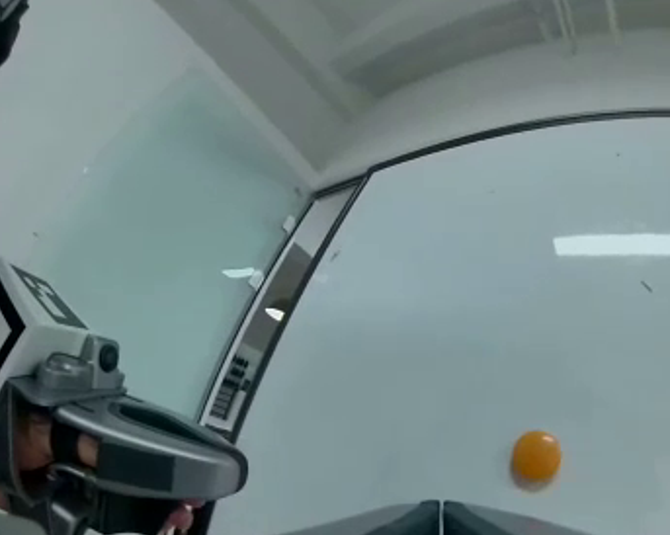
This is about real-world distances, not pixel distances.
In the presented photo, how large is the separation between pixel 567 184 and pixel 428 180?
19.0cm

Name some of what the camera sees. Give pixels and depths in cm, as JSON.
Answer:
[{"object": "magnet", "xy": [538, 459], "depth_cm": 11.7}]

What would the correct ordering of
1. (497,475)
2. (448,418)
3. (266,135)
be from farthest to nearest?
(266,135), (448,418), (497,475)

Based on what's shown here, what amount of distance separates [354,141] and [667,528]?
80.65 inches

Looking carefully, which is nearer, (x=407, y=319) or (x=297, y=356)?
(x=407, y=319)

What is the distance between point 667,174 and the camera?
0.160 meters

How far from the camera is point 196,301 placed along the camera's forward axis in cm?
137.3

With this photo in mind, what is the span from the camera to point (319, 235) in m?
1.841

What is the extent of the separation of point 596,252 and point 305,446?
31.7cm

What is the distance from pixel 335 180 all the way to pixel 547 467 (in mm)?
1654

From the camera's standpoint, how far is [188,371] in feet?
4.306

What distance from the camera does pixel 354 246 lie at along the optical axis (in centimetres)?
41.7

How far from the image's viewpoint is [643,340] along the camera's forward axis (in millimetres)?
112

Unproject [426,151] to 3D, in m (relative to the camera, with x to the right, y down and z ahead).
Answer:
(0.133, -0.189, 0.460)

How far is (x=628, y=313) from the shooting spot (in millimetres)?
129

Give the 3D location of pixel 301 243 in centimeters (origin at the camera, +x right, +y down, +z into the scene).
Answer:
(-18.6, -13.7, 176.7)

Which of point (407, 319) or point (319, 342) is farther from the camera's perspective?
point (319, 342)

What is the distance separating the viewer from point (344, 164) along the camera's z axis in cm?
169.2
